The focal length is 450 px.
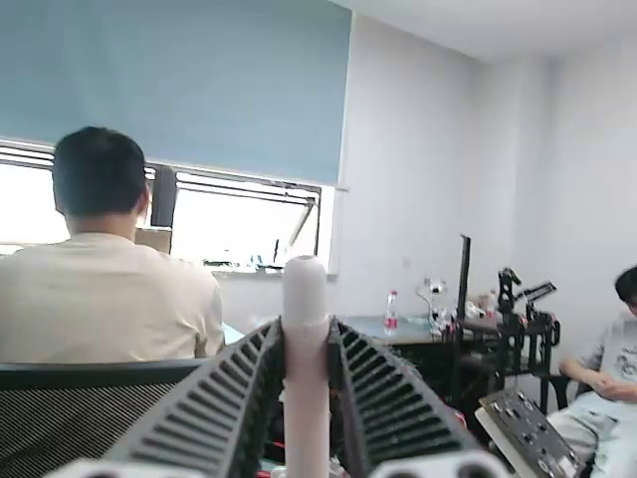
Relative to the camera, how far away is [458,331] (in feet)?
6.991

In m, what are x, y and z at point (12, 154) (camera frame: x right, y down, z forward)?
(-1.354, -0.372, 1.981)

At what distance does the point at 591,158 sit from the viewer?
2.591 meters

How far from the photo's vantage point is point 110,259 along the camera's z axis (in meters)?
0.796

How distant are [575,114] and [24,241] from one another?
3030 mm

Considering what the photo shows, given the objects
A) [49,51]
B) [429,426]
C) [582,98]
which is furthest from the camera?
[582,98]

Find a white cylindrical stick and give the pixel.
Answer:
(304, 299)

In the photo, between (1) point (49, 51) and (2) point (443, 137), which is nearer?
(1) point (49, 51)

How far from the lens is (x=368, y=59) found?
2720mm

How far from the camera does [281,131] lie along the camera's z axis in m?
2.396

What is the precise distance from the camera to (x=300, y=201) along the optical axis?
259.1 centimetres

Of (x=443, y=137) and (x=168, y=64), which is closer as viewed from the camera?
(x=168, y=64)

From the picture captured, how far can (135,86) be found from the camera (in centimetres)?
206.7

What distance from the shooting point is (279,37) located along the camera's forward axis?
93.37 inches

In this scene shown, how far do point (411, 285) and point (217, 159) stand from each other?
1.442m

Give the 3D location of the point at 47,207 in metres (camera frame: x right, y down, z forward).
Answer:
(-1.242, -0.144, 2.055)

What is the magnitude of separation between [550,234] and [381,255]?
1.023m

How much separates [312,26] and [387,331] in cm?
167.2
